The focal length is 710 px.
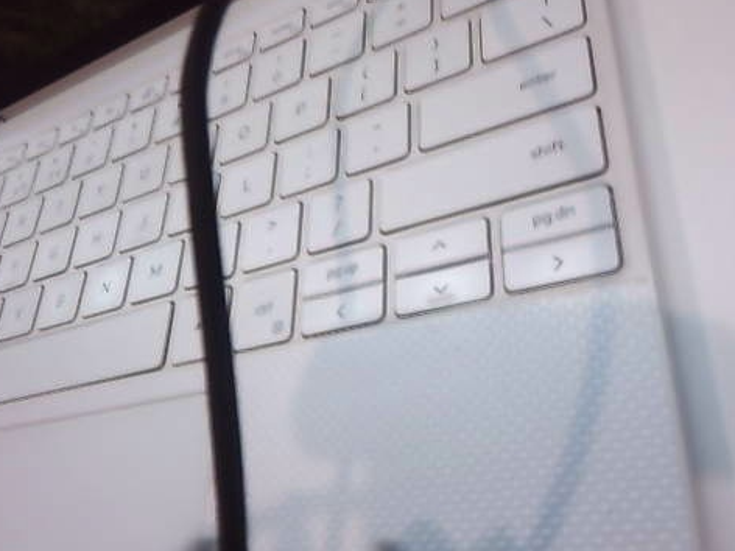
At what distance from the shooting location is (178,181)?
200 millimetres

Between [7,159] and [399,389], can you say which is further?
[7,159]

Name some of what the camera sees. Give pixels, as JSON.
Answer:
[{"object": "thin black cable", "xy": [211, 296]}]

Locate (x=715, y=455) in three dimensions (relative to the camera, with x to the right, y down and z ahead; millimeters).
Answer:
(52, 27, 107)

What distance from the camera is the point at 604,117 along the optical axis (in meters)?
0.135

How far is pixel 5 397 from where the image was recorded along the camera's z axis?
20.1 cm

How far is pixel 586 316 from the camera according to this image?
11.9cm

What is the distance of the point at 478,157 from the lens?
145 mm

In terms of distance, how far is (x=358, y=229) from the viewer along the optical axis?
0.154 m

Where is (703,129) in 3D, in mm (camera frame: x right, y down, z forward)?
(61, -27, 130)

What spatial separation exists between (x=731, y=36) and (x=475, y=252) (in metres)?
0.063

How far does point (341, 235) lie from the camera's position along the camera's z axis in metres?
0.156

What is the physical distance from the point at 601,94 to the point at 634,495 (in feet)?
0.245

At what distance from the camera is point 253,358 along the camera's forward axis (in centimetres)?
15.5

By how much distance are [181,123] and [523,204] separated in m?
0.117

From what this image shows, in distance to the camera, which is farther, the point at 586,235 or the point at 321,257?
the point at 321,257

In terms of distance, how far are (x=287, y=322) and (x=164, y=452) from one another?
0.041 metres

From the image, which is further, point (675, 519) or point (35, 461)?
point (35, 461)
